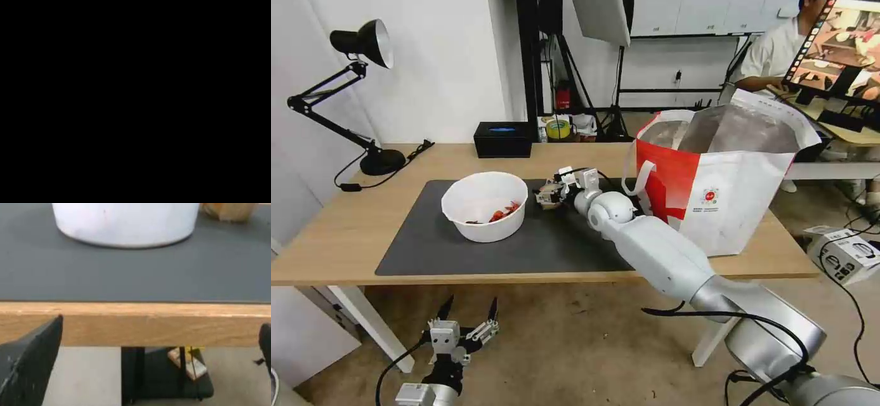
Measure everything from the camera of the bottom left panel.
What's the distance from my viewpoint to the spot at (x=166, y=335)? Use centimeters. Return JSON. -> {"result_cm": 21.4}
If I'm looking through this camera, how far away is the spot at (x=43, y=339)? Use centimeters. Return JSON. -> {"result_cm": 10.9}
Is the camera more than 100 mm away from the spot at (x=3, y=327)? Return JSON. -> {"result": true}
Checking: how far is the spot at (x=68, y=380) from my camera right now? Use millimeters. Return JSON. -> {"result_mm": 1071}
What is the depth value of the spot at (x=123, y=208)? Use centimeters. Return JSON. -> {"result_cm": 28.3}
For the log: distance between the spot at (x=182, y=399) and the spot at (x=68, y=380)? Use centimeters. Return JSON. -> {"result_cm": 56.0}
